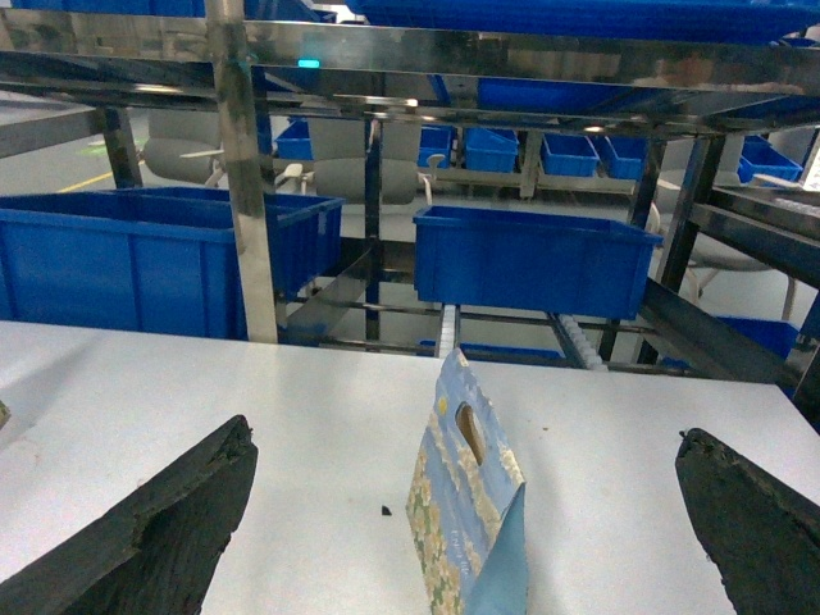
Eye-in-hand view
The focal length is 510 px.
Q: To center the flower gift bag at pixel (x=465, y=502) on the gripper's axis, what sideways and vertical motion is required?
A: 1.7 centimeters to the right; 18.1 centimeters down
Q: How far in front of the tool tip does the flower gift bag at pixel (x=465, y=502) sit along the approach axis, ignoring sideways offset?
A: 13.5 centimeters
